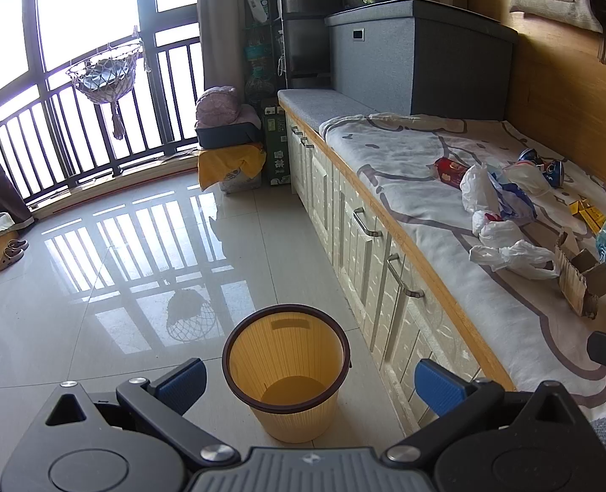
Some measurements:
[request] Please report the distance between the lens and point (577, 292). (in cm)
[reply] 22.2 centimetres.
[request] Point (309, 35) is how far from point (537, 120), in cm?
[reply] approx 101.8 centimetres
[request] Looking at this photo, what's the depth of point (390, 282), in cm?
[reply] Estimated at 58.4 centimetres.
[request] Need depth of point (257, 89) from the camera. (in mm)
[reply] 1690 millimetres, roughly.
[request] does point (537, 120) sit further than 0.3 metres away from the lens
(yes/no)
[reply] yes
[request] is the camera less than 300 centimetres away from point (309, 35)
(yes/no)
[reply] yes
